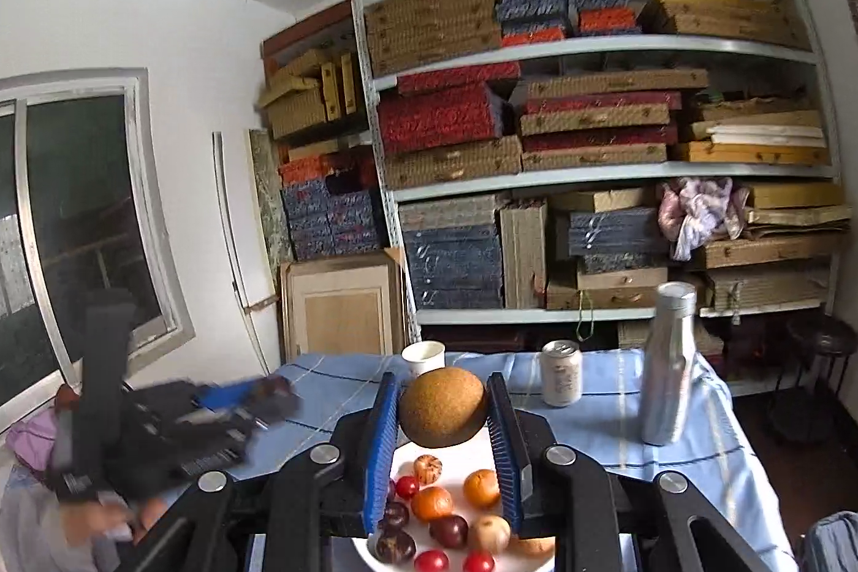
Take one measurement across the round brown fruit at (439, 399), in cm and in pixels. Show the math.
Physical span ≈ 2.5 cm
Edge pixels: (430, 371), (455, 445)
Span in pixels = √((455 - 430)² + (445 - 371)²) = 78 px
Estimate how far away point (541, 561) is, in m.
0.273
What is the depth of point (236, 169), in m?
1.482
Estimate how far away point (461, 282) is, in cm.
154.0
